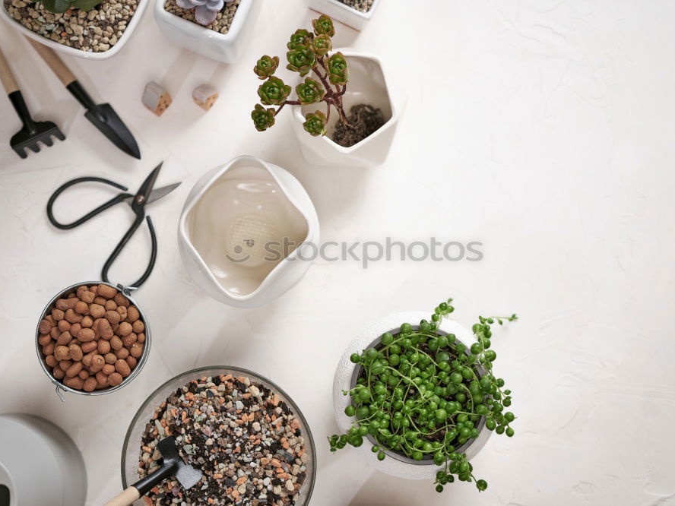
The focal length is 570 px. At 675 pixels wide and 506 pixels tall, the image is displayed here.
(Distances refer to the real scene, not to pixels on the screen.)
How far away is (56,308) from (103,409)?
227mm

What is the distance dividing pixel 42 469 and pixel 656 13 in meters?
1.40

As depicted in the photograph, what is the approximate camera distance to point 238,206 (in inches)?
42.6

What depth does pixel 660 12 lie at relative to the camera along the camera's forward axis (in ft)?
3.63

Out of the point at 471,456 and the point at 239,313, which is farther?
the point at 239,313

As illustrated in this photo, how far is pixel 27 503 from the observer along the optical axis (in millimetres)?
930

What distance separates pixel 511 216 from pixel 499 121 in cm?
19

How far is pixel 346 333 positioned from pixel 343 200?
0.26m

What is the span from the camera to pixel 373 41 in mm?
1105

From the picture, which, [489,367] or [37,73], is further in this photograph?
[37,73]

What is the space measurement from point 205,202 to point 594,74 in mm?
787

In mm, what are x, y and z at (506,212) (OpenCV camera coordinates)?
(329, -79, 1106)

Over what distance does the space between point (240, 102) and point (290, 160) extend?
0.15 metres

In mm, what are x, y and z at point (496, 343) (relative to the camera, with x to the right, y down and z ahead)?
(306, 173, 1094)

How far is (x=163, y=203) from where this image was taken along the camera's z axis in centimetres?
110

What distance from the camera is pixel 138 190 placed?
1096 mm

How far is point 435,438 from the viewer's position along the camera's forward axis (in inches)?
34.3

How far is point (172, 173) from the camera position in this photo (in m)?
1.10

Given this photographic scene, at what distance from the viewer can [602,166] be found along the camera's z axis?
111 centimetres

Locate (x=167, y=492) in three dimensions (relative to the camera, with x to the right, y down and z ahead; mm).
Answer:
(-292, 412, 995)

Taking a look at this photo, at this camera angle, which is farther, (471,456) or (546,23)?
(546,23)
